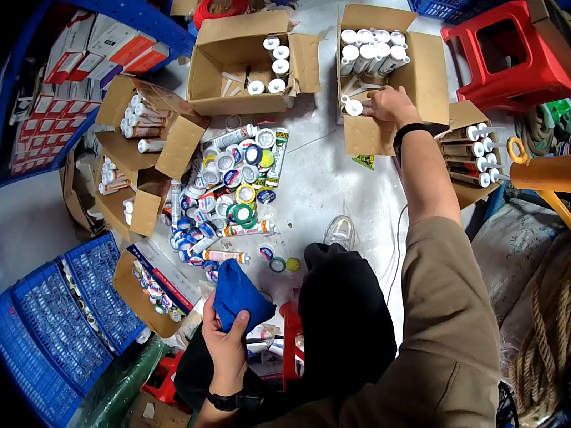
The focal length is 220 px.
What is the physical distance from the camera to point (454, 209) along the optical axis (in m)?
0.236

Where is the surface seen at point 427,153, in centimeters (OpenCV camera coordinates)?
(22.3, -9.7, 28.7)

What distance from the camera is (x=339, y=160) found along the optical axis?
752 millimetres

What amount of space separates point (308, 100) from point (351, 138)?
0.300 metres

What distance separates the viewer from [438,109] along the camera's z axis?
422 millimetres

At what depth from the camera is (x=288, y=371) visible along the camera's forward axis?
0.619 m

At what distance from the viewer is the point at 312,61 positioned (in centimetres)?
53.0

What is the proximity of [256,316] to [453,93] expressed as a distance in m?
1.019

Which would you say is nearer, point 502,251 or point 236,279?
point 236,279

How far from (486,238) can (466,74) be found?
2.271ft

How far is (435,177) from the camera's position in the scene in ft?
0.834

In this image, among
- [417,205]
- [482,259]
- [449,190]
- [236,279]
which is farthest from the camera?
[482,259]

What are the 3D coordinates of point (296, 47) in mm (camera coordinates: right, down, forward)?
(16, -462, 481)

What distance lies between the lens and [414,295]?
0.211 m

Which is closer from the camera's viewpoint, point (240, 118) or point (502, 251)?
point (502, 251)

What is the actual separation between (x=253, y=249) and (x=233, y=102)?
57.3 centimetres

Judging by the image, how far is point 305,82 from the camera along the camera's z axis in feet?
1.768

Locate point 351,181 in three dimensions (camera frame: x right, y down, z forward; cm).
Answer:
(24.0, -11.8, 77.4)

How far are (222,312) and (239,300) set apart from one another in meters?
0.037

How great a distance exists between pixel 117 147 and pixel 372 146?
88.0cm

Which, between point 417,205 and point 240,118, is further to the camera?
point 240,118

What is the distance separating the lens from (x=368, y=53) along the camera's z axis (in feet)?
1.508

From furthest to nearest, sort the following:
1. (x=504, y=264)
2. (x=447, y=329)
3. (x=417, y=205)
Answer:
1. (x=504, y=264)
2. (x=417, y=205)
3. (x=447, y=329)
